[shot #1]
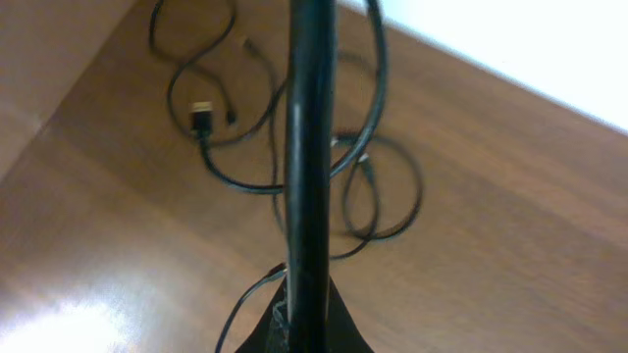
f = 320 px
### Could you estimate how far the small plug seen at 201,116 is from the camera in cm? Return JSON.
{"value_cm": 49.0}

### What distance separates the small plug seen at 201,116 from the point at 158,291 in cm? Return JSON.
{"value_cm": 26.3}

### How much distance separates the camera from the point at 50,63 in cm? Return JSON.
{"value_cm": 47.9}

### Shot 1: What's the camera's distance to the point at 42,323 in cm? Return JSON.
{"value_cm": 45.2}

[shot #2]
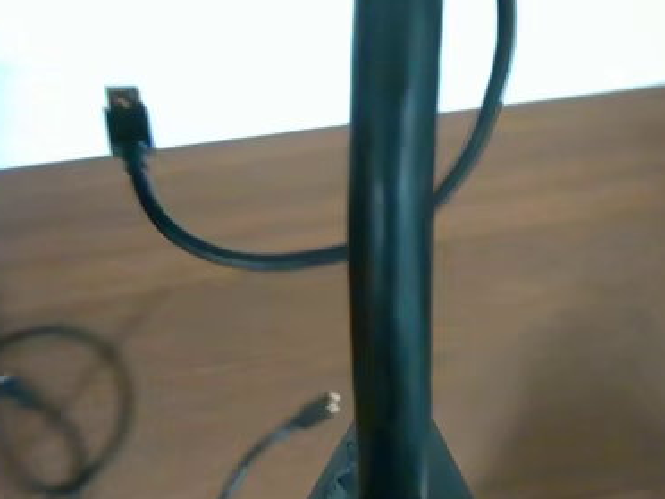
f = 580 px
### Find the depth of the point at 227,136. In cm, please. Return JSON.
{"value_cm": 61.1}

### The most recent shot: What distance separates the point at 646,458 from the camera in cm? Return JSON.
{"value_cm": 48.2}

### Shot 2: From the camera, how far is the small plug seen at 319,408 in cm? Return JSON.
{"value_cm": 51.0}

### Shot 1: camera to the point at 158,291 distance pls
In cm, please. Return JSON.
{"value_cm": 44.5}

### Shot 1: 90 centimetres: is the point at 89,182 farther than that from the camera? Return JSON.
{"value": false}

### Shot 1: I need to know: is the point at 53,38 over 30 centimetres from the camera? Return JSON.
{"value": true}

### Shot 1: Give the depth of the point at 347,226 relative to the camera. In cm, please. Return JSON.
{"value_cm": 43.9}

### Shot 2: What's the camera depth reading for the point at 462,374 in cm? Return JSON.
{"value_cm": 51.7}

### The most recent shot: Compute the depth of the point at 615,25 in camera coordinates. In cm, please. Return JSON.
{"value_cm": 53.8}

